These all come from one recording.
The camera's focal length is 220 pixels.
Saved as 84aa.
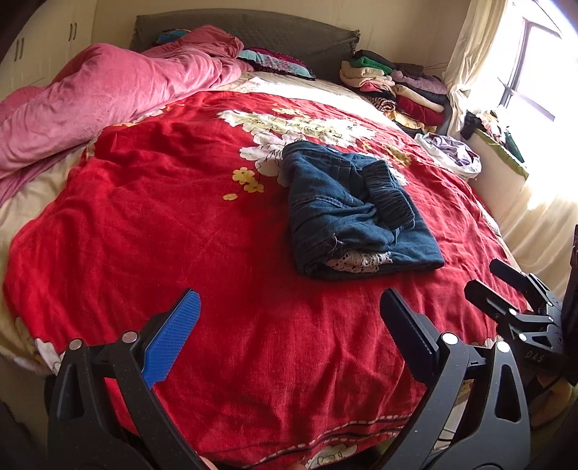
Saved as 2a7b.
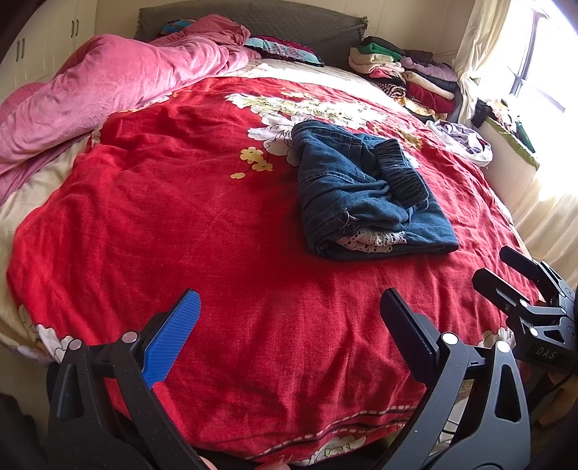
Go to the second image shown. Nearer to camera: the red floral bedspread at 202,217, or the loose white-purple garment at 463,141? The red floral bedspread.
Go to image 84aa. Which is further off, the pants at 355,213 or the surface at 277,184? The surface at 277,184.
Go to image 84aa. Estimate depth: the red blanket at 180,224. Approximately 199 mm.
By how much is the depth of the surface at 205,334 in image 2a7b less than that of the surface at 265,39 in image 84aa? 1233 mm.
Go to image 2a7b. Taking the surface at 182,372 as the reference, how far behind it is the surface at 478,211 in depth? Approximately 181 mm.
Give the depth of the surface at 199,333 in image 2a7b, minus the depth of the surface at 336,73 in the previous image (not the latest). -1519 mm.
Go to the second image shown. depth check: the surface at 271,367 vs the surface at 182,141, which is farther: The surface at 182,141.
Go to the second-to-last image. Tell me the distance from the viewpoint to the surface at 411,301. Approximately 199 mm.
